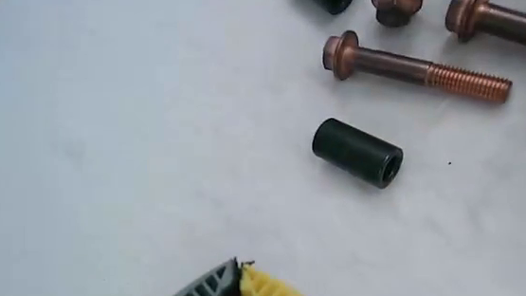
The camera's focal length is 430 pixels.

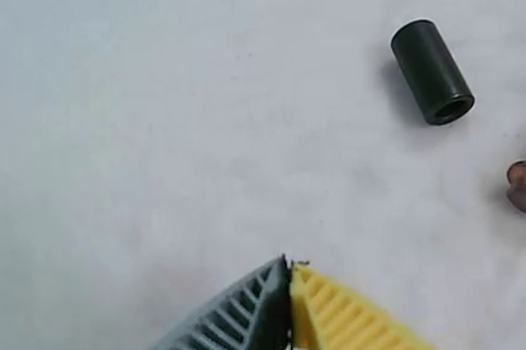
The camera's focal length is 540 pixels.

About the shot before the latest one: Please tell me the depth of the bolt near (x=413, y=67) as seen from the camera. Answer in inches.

Looks like 7.0in.

